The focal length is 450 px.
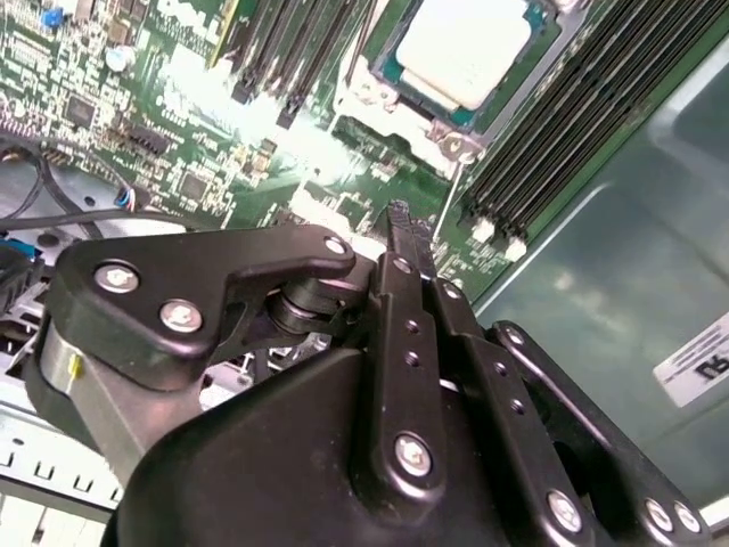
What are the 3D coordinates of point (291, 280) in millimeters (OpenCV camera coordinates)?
(-17, 2, 105)

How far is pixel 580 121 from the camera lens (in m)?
0.201

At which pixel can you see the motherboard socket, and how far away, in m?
(367,101), 0.194 m

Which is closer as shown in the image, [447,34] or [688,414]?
[688,414]

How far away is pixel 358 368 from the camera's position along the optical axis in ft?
0.275

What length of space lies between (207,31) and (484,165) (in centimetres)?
13.5

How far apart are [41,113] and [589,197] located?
0.852 ft

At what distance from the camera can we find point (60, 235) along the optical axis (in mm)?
260

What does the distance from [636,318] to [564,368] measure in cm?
3.4

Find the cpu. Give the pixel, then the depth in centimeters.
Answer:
(461, 47), 18.1 centimeters

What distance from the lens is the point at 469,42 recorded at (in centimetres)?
18.0

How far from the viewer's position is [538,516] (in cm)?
6.2

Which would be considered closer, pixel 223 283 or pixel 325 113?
pixel 223 283

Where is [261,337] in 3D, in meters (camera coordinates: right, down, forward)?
(-0.024, 0.016, 0.106)

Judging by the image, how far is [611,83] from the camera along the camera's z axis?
0.629 feet

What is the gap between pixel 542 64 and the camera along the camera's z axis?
18.9cm

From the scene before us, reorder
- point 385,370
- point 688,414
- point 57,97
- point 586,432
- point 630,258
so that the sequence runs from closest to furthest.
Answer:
point 385,370 < point 586,432 < point 688,414 < point 630,258 < point 57,97

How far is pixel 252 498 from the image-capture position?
5.4 centimetres

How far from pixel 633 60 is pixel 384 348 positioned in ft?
0.600
